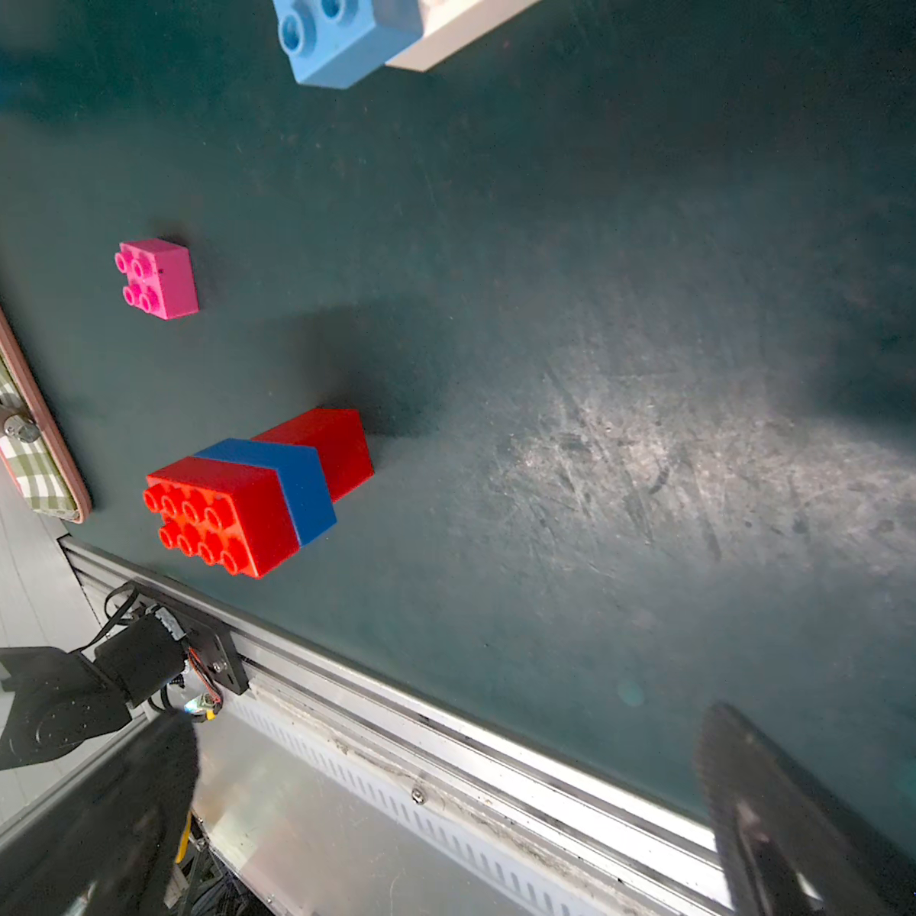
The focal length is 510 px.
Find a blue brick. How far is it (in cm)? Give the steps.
Pixel: (339, 36)
Edge pixels: (281, 44), (411, 44)
Size in pixels = 411 − 281 = 130 px
True size ≈ 3.4 cm
Depth = focal length × true size / size in pixels = 510 × 3.4 / 130 = 13.3 cm
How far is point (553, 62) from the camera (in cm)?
14.0
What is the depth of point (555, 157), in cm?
14.8
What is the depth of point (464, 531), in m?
0.22
